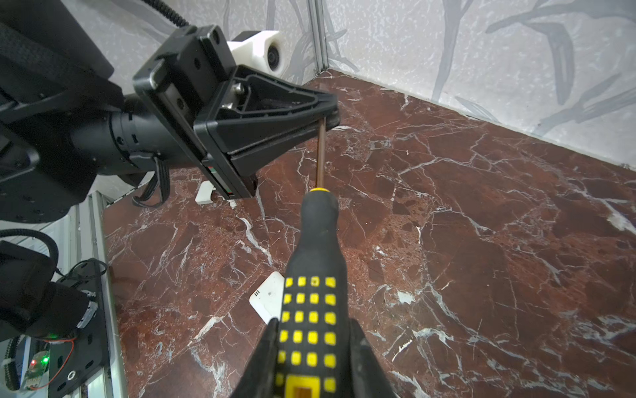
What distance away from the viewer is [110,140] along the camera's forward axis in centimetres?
15.6

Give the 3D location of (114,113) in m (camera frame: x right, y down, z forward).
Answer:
(-0.135, -0.057, 0.155)

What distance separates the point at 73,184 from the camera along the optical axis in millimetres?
169

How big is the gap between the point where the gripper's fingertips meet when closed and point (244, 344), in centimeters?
24.6

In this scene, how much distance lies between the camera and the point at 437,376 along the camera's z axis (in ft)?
0.777

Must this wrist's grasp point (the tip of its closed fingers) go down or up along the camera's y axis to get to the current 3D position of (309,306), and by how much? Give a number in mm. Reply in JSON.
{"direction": "up", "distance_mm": 20}

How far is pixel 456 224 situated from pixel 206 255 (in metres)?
0.399

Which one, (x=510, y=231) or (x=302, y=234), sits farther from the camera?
(x=510, y=231)

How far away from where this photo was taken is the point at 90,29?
0.415 metres

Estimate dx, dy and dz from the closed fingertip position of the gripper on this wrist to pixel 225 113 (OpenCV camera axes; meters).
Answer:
(-0.050, -0.100, 0.043)

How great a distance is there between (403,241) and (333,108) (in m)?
0.248

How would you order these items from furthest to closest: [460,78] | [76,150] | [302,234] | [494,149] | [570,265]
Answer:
[460,78] → [494,149] → [570,265] → [76,150] → [302,234]

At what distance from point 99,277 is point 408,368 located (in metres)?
0.499

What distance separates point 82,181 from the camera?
17.6 cm

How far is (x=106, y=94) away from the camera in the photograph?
0.147 m

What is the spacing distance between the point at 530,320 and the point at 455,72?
44.3 centimetres

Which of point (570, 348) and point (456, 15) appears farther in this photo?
point (456, 15)

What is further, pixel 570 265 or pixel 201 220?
pixel 201 220

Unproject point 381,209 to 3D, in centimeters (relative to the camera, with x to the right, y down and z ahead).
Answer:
(11.8, 1.3, 36.9)

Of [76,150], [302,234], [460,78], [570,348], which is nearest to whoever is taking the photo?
[302,234]

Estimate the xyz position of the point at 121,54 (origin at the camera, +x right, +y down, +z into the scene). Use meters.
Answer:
(-0.384, -0.281, 0.459)

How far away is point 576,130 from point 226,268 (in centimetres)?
62.1

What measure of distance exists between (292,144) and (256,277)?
246 mm

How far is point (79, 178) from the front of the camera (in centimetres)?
17.4

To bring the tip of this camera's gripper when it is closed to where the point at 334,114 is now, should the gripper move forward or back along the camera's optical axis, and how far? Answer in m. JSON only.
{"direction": "forward", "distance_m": 0.054}

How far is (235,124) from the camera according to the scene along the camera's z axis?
5.20 inches

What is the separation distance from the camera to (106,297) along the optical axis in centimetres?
36.9
